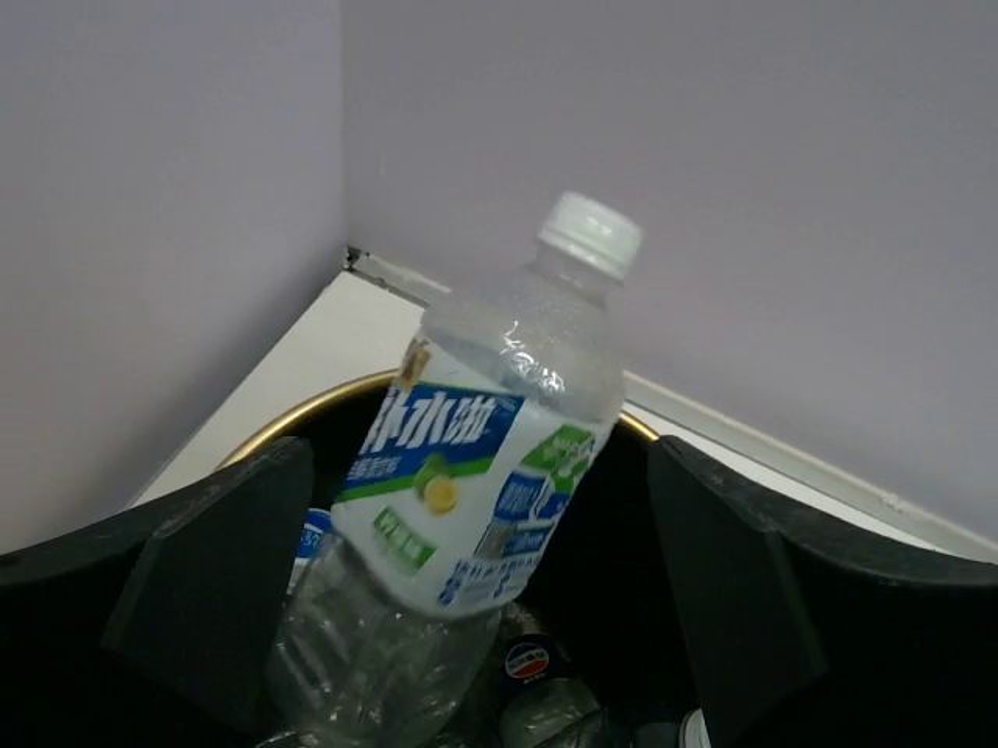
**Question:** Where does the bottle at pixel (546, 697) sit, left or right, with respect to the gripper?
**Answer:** right

